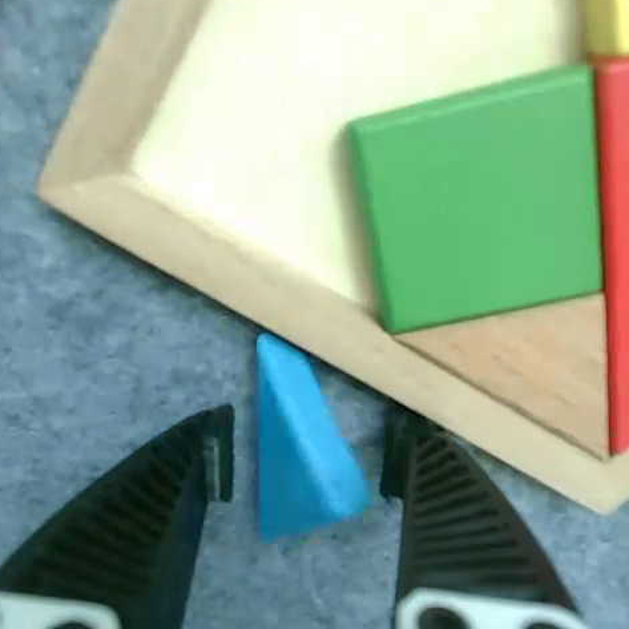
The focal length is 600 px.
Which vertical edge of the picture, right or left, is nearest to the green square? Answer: right
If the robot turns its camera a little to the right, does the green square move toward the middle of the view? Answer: yes
